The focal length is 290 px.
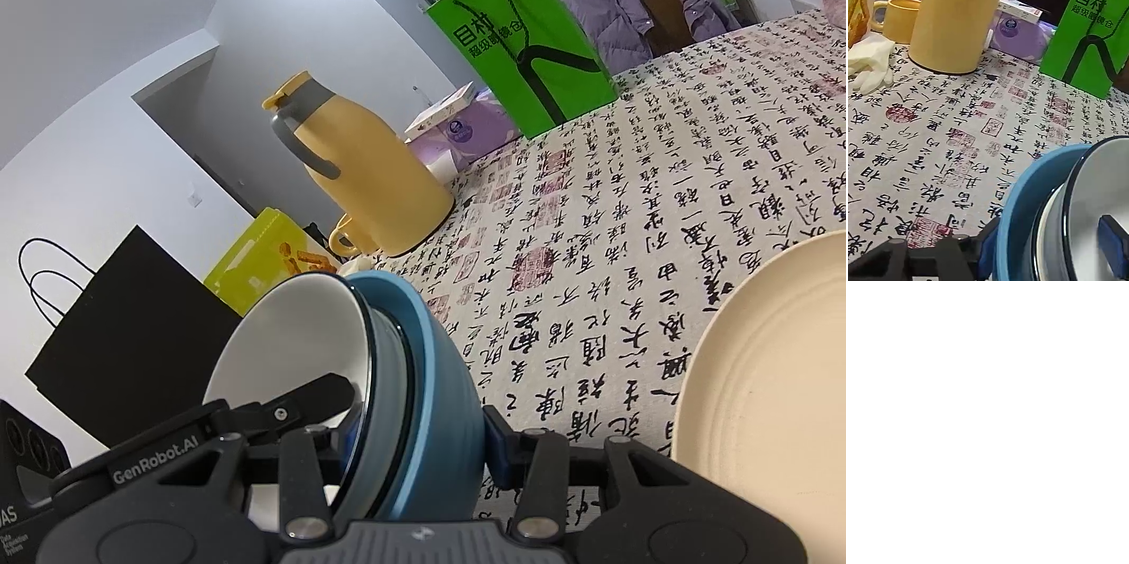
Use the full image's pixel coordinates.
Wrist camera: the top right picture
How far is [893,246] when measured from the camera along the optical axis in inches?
3.66

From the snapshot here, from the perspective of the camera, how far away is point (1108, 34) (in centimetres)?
59.1

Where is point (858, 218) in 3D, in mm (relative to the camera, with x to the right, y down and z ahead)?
(-127, 71, 253)

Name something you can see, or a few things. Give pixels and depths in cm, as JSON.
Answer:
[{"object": "table", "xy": [937, 141], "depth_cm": 37.5}, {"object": "blue bowl", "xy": [1016, 204], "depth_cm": 12.2}, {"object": "grey bowl", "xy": [1051, 243], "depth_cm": 10.7}, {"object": "yellow mug", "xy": [898, 20], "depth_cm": 55.9}, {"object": "green bag", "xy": [1097, 32], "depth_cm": 59.5}]

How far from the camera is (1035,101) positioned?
1.789 ft

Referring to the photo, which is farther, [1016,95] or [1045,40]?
[1045,40]

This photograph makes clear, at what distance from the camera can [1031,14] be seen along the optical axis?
0.625 meters

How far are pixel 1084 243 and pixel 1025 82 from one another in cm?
49.6

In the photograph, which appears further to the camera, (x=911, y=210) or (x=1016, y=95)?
(x=1016, y=95)

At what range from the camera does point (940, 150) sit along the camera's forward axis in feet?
1.189

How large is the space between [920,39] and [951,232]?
0.364 meters

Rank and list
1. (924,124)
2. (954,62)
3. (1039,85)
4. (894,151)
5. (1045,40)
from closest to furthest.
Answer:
(894,151) < (924,124) < (954,62) < (1039,85) < (1045,40)

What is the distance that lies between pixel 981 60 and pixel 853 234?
1.527 feet

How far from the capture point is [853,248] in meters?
0.228

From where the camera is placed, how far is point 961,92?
485 millimetres

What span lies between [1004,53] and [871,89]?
1.251ft

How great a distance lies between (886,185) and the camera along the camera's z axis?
11.64 inches

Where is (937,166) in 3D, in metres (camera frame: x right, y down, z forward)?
(-0.061, 0.030, 0.340)
